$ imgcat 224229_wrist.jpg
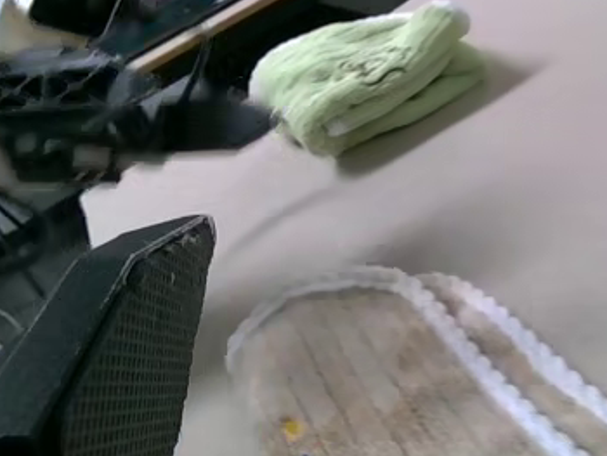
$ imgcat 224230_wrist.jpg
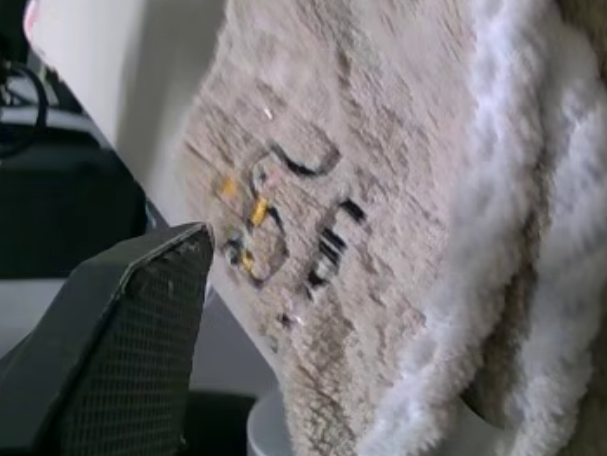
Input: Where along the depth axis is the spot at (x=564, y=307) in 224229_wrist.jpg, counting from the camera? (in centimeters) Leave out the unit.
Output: 27.2
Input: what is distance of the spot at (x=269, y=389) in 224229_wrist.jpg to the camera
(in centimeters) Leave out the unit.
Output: 31.8
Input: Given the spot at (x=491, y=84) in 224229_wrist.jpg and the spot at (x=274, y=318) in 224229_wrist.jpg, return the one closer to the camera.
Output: spot at (x=274, y=318) in 224229_wrist.jpg
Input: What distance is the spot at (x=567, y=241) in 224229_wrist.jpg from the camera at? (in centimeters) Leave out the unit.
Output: 30.2
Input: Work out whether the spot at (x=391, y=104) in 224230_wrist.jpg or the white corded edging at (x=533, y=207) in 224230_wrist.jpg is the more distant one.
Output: spot at (x=391, y=104) in 224230_wrist.jpg
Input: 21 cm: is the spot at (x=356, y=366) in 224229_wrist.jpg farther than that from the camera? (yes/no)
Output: yes
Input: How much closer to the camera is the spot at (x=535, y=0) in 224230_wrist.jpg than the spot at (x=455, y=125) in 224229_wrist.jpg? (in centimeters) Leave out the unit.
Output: 37.7
